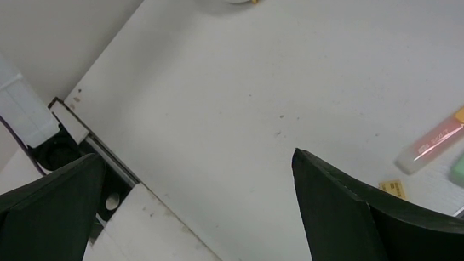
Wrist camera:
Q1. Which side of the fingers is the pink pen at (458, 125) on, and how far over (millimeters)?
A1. Right 273 mm.

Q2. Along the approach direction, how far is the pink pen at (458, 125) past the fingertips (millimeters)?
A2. 138 mm.

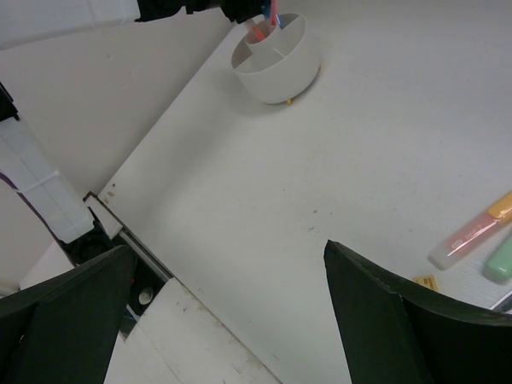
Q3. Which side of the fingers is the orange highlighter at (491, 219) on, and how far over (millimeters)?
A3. Right 276 mm.

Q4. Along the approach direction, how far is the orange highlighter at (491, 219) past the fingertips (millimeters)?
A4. 137 mm.

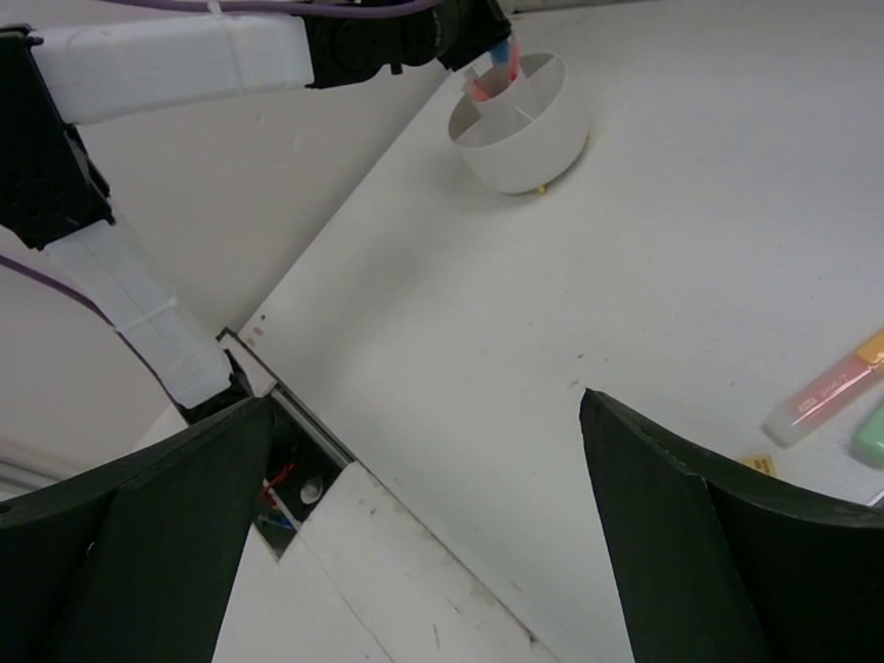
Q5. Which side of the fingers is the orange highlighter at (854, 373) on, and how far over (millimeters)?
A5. Right 282 mm.

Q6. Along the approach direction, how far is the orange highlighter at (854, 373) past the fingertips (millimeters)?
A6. 131 mm.

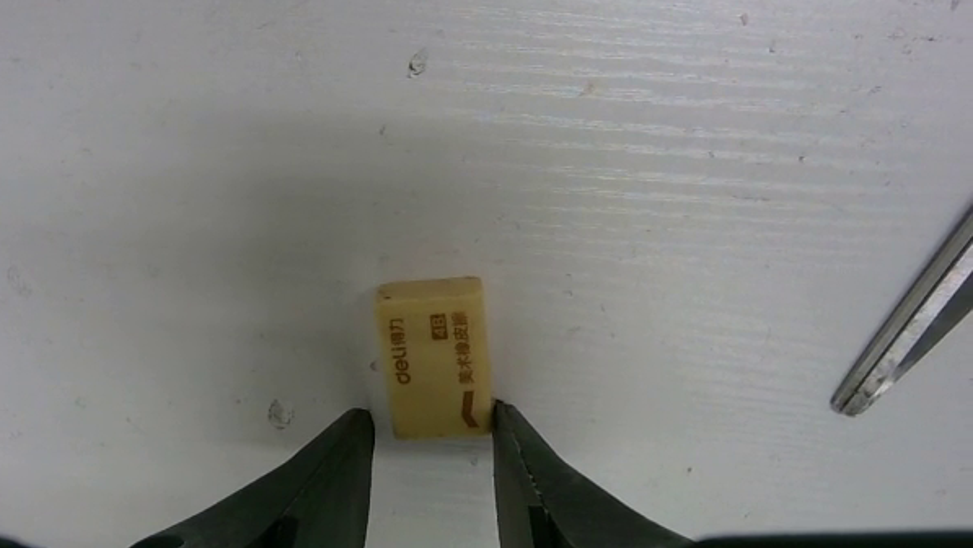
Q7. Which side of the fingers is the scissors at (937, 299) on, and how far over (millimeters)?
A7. Right 108 mm.

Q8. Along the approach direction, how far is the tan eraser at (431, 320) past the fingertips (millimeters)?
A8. 9 mm.

